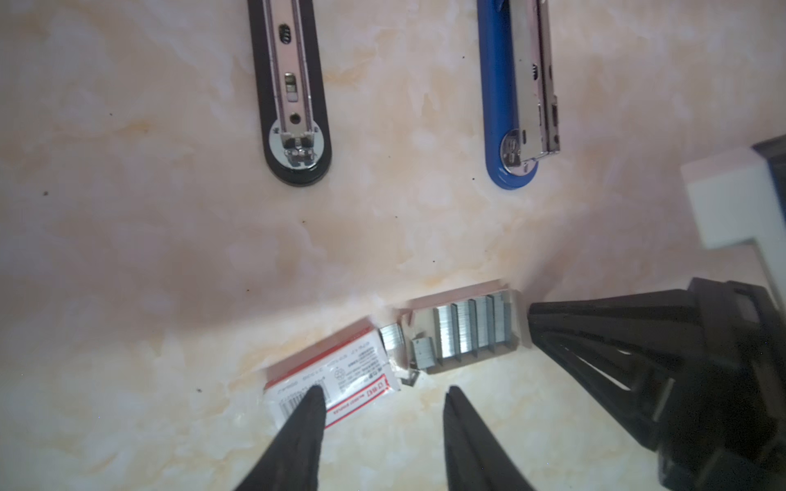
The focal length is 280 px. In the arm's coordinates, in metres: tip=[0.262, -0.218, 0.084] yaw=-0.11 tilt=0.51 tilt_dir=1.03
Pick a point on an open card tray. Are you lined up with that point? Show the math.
Open card tray: pixel (459, 296)
Going straight down, the gripper lands at: (353, 338)
Gap right in the picture ~ 0.072 m
Gap up in the picture ~ 0.019 m
Picture right, in the arm's axes = (cos(yaw), sin(yaw)) = (cos(-0.11), sin(-0.11)) = (0.994, -0.110)
Picture up, in the arm's axes = (-sin(yaw), cos(yaw)) = (0.110, 0.994)
Move = gap right * picture right + gap up * picture up = 0.072 * (0.994, -0.110) + 0.019 * (0.110, 0.994) = (0.074, 0.011) m
Target = tip + move = (0.262, -0.218) + (0.074, 0.011) = (0.336, -0.207) m
Length of the move = sqrt(0.074**2 + 0.011**2) = 0.075 m
Lined up (within 0.02 m)? 0.075 >= 0.02, so no
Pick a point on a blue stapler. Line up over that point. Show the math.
Blue stapler: pixel (495, 106)
Going straight down, the gripper lands at: (353, 338)
Gap right in the picture ~ 0.091 m
Gap up in the picture ~ 0.134 m
Picture right, in the arm's axes = (cos(yaw), sin(yaw)) = (cos(-0.11), sin(-0.11)) = (0.994, -0.110)
Picture up, in the arm's axes = (-sin(yaw), cos(yaw)) = (0.110, 0.994)
Move = gap right * picture right + gap up * picture up = 0.091 * (0.994, -0.110) + 0.134 * (0.110, 0.994) = (0.105, 0.123) m
Target = tip + move = (0.262, -0.218) + (0.105, 0.123) = (0.367, -0.095) m
Length of the move = sqrt(0.105**2 + 0.123**2) = 0.162 m
Lined up already (within 0.02 m)? 0.162 >= 0.02, so no
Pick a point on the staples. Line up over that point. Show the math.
Staples: pixel (472, 329)
Going straight down, the gripper lands at: (353, 338)
Gap right in the picture ~ 0.080 m
Gap up in the picture ~ -0.002 m
Picture right, in the arm's axes = (cos(yaw), sin(yaw)) = (cos(-0.11), sin(-0.11)) = (0.994, -0.110)
Picture up, in the arm's axes = (-sin(yaw), cos(yaw)) = (0.110, 0.994)
Move = gap right * picture right + gap up * picture up = 0.080 * (0.994, -0.110) + (-0.002) * (0.110, 0.994) = (0.079, -0.011) m
Target = tip + move = (0.262, -0.218) + (0.079, -0.011) = (0.341, -0.229) m
Length of the move = sqrt(0.079**2 + (-0.011)**2) = 0.080 m
Lined up already (within 0.02 m)? 0.080 >= 0.02, so no
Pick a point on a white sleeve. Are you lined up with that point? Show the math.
White sleeve: pixel (353, 373)
Going straight down, the gripper lands at: (353, 338)
Gap right in the picture ~ -0.001 m
Gap up in the picture ~ -0.018 m
Picture right, in the arm's axes = (cos(yaw), sin(yaw)) = (cos(-0.11), sin(-0.11)) = (0.994, -0.110)
Picture up, in the arm's axes = (-sin(yaw), cos(yaw)) = (0.110, 0.994)
Move = gap right * picture right + gap up * picture up = -0.001 * (0.994, -0.110) + (-0.018) * (0.110, 0.994) = (-0.003, -0.018) m
Target = tip + move = (0.262, -0.218) + (-0.003, -0.018) = (0.259, -0.236) m
Length of the move = sqrt((-0.003)**2 + (-0.018)**2) = 0.018 m
Lined up (within 0.02 m)? 0.018 < 0.02, so yes
